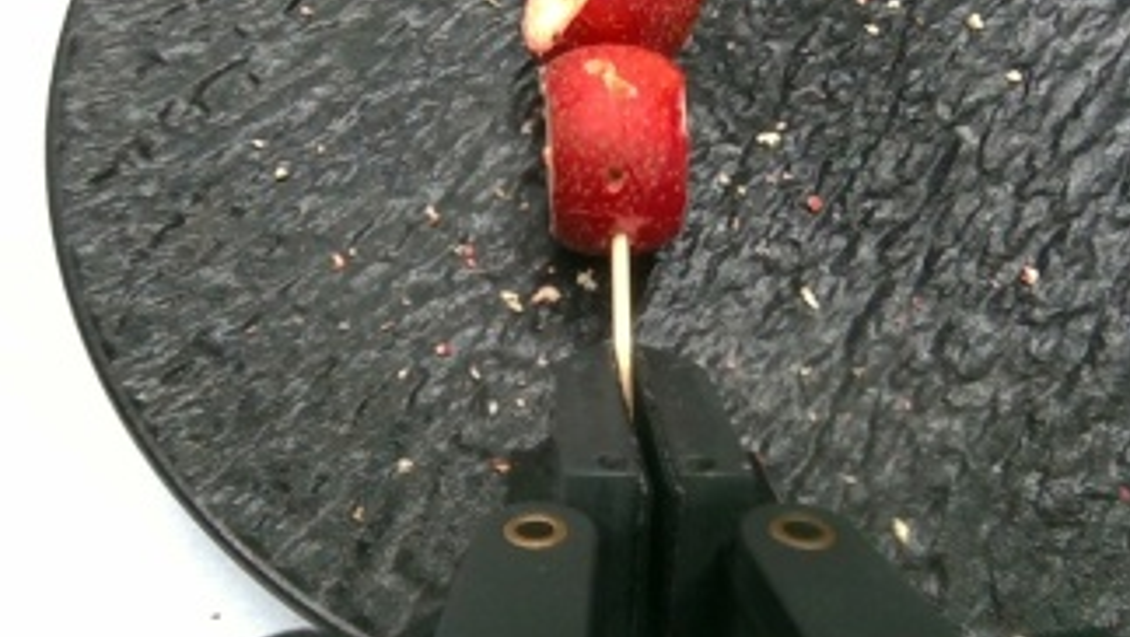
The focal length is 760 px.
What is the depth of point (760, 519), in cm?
7.3
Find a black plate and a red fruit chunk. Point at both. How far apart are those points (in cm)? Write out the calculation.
Black plate: at (1037, 421), depth: about 11.7 cm
Red fruit chunk: at (610, 85), depth: about 9.6 cm
Offset in the image plane: about 8.1 cm
Depth offset = 11.7 - 9.6 = 2.1 cm
Total distance = sqrt(offset in the image plane^2 + depth offset^2) = sqrt(8.1^2 + 2.1^2) = 8.4 cm
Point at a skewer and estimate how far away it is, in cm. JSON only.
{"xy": [624, 271], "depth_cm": 10.5}
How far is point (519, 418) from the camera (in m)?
0.115
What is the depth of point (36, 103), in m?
0.142
